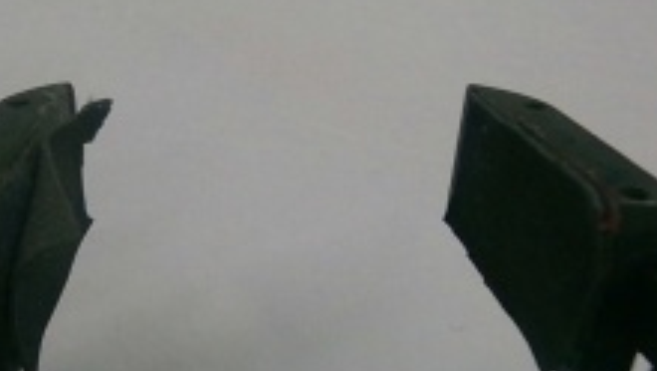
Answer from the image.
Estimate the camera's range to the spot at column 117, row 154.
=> 18 centimeters
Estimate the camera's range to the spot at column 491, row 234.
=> 11 centimeters
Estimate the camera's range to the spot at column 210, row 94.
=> 21 centimeters
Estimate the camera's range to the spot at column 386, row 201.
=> 20 centimeters
